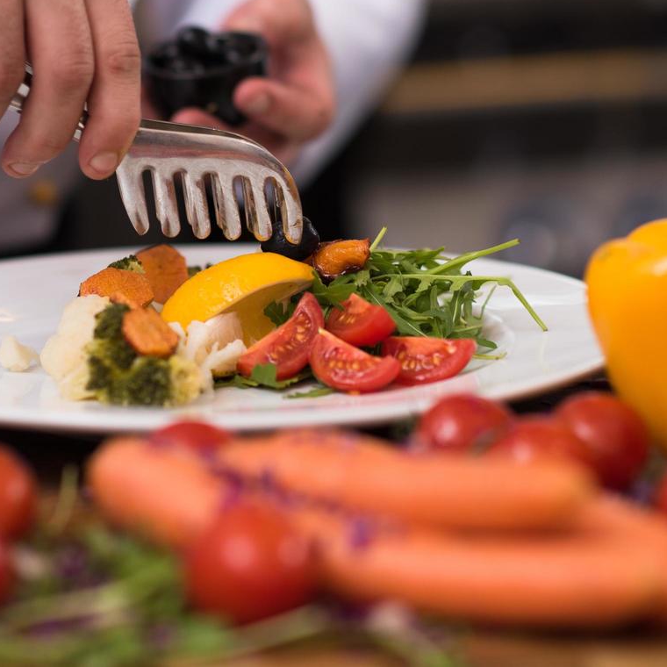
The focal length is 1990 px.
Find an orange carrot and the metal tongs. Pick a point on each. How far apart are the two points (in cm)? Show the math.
Orange carrot: at (393, 546), depth ≈ 54.5 cm
Metal tongs: at (145, 152), depth ≈ 78.4 cm
Offset across the image ≈ 14.2 cm
Depth offset = 78.4 − 54.5 = 23.9 cm
Distance = √(offset across the image² + depth offset²) = √(14.2² + 23.9²) = 27.8 cm
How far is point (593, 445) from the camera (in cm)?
62.0
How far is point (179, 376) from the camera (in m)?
0.721
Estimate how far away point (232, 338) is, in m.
0.791
